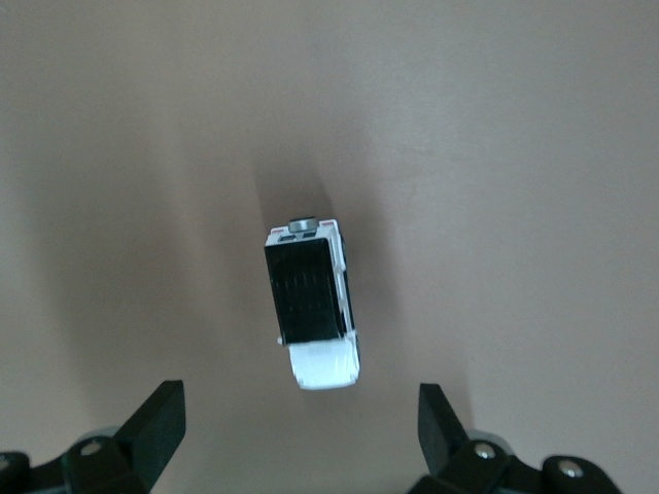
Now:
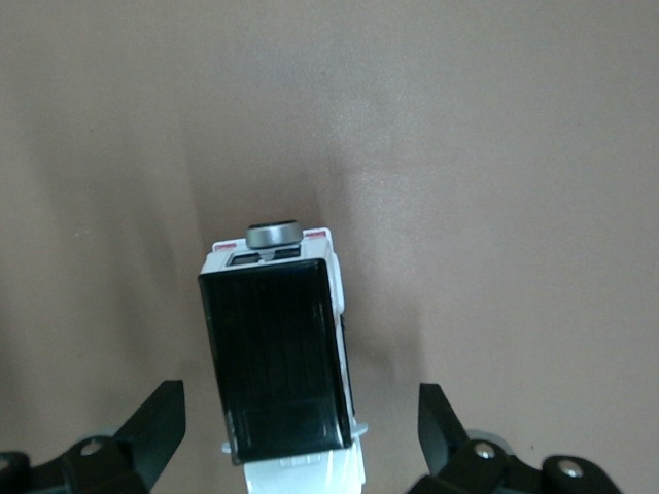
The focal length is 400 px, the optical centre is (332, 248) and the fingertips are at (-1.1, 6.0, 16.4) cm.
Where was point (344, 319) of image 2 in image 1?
[347, 273]
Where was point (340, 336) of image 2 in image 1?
[341, 281]
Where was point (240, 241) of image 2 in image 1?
[285, 228]
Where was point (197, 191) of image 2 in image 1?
[261, 196]
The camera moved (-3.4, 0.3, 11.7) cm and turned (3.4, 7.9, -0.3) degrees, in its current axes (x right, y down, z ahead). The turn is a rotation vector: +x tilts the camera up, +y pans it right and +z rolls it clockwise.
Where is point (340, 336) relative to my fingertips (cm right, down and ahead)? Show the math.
In image 1: (341, 281)
Lens distortion: small
With the camera's turn undone = (341, 281) rotated by (-3.4, -7.9, 0.3) degrees = (285, 305)
Disparity in x = 285 - 340 = -55 px
Pixels from centre = 285 - 332 = -47 px
Depth = (focal length * move right - pixels from centre * move ahead) / disparity = (400 * (-3.4) - (-47) * 11.7) / (-55) = (-1360 - (-549.9)) / (-55) = -810.1 / (-55) = 14.7 cm
Right of the camera = (x - centre x) * depth / focal length = (340 - 332) * 14.7 / 400 = 0.3 cm
Down from the camera = (y - centre y) * depth / focal length = (336 - 248) * 14.7 / 400 = 3.2 cm
Offset = (right, down, depth) - fingertips = (0.3, 3.2, 14.7) - (-1.1, 6.0, 16.4) = (1.4, -2.8, -1.7) cm
Between the fingers? no
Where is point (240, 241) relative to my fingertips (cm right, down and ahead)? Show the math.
In image 1: (285, 228)
Lens distortion: small, but the parallax is too slight for a reliable depth
Depth by eye: about 16.9 cm
Right of the camera = (x - centre x) * depth / focal length = (240 - 332) * 16.9 / 400 = -3.9 cm
Down from the camera = (y - centre y) * depth / focal length = (241 - 248) * 16.9 / 400 = -0.3 cm
Offset = (right, down, depth) - fingertips = (-3.9, -0.3, 16.9) - (-1.1, 6.0, 16.4) = (-2.8, -6.3, 0.5) cm
Between the fingers? no
